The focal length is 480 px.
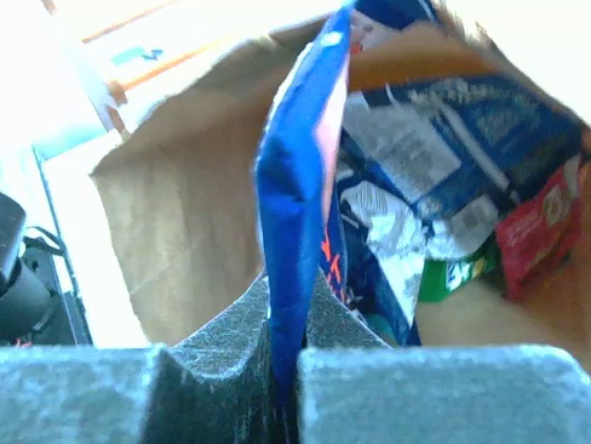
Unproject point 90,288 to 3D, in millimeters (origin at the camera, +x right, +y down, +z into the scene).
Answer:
(-202, 65, 478)

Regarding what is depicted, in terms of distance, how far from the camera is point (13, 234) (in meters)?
0.39

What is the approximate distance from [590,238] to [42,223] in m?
0.55

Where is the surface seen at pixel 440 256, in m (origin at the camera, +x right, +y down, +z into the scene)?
(0.115, 0.027, 0.376)

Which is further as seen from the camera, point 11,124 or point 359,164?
point 11,124

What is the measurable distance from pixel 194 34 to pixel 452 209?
11.99 inches

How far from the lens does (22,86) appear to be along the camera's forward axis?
598 millimetres

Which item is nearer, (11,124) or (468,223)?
(468,223)

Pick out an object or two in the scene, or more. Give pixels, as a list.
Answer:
- blue snack packet (299, 178)
- bag (166, 215)

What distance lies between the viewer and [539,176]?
0.35 metres

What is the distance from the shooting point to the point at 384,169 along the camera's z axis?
351 millimetres

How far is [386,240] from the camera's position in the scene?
1.145 ft

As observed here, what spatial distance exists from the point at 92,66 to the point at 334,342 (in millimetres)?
424

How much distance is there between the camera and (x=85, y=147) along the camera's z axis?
0.64 meters

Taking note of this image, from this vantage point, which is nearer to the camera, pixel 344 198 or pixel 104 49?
pixel 344 198

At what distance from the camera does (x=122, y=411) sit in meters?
0.03

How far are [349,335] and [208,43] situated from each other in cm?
42.9

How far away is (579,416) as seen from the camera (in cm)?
3.1
